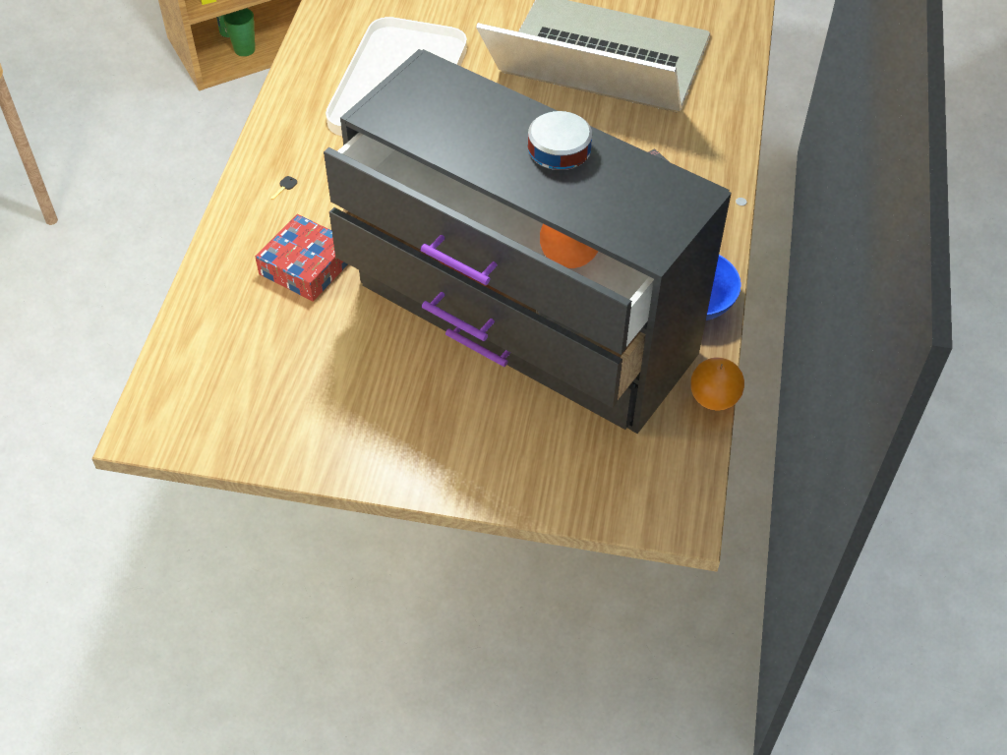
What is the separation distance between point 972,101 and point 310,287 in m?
2.059

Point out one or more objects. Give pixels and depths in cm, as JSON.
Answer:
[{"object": "can", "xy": [560, 141], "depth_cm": 170.8}, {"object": "laptop", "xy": [598, 64], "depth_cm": 216.4}]

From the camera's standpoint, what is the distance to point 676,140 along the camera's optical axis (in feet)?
7.413

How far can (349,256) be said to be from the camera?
1.897 m

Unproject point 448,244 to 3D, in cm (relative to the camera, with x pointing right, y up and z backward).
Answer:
(-7.3, 17.8, -173.5)

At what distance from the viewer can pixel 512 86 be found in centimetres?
234.4

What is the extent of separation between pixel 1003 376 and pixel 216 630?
5.599 feet

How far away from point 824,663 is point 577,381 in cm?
93.0

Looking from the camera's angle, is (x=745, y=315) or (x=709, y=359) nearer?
(x=709, y=359)

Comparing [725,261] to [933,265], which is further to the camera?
[725,261]

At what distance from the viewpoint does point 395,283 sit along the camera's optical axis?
1.872m

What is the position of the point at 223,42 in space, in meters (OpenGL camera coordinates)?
(-0.735, 0.879, -3.410)

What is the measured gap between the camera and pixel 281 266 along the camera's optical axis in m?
2.016

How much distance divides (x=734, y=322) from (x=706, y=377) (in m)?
0.181

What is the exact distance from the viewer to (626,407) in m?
1.829

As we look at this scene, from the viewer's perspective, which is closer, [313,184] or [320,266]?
[320,266]

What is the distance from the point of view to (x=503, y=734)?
2.283 meters

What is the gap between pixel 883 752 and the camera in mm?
2267
